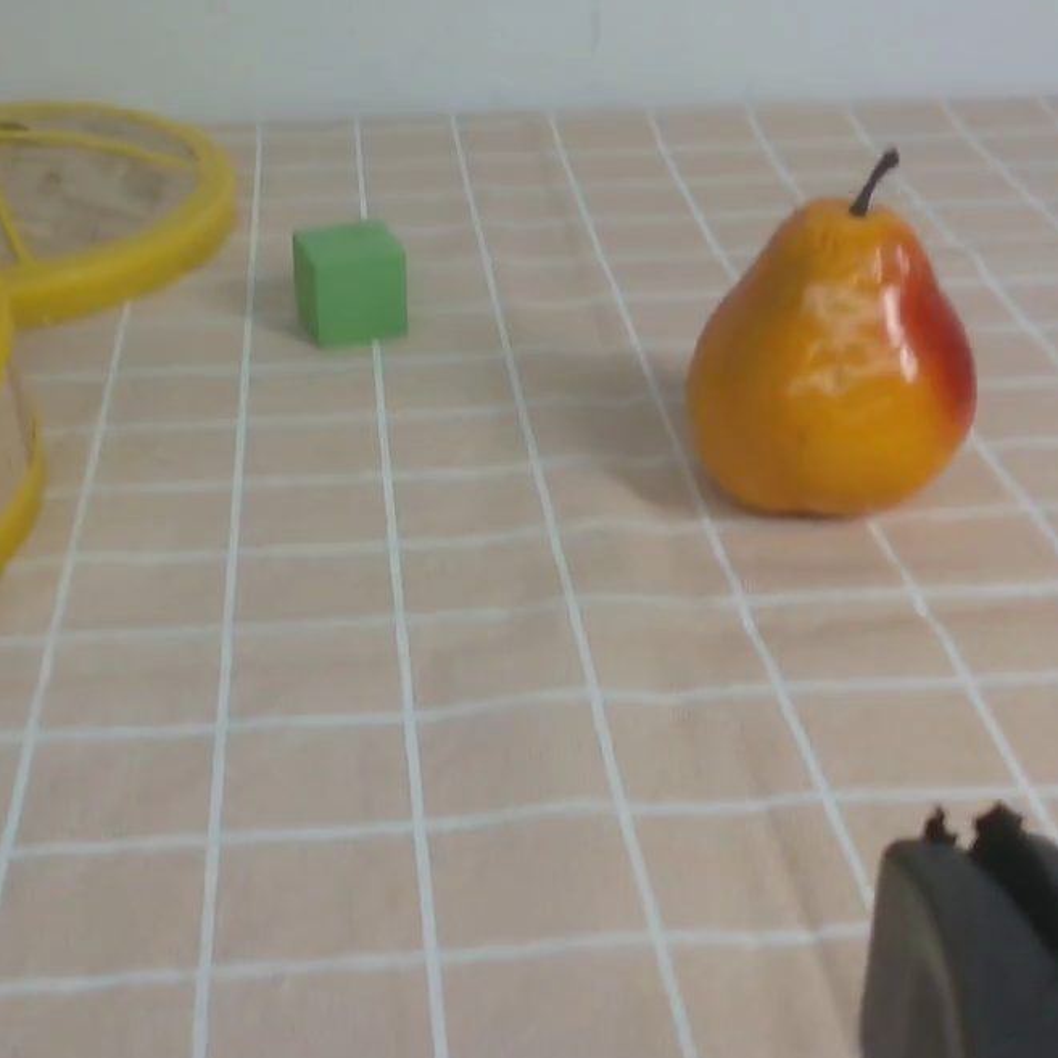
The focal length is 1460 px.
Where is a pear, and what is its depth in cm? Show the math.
Pixel: (834, 359)
Edges: (773, 235), (876, 512)
Size in the image = √((876 - 773)² + (512 - 235)²) = 296 px
Actual size ≈ 8.4 cm
Distance = focal length · actual size / size in the image = 1460 · 8.4 / 296 = 41.4 cm
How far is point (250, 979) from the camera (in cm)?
30.9
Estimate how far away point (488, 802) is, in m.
0.346
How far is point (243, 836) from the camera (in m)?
0.342
